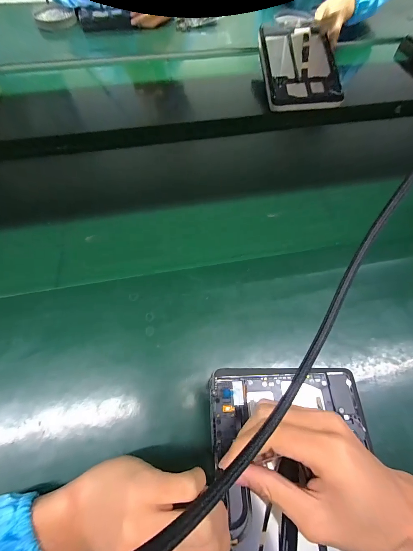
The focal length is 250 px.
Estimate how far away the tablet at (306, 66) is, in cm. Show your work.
Endpoints: (301, 22), (301, 111)
Physical size: about 19.8 cm
Apparent size = 111 - 22 = 89 px
Depth = focal length * physical size / apparent size = 250 * 19.8 / 89 = 55.6 cm
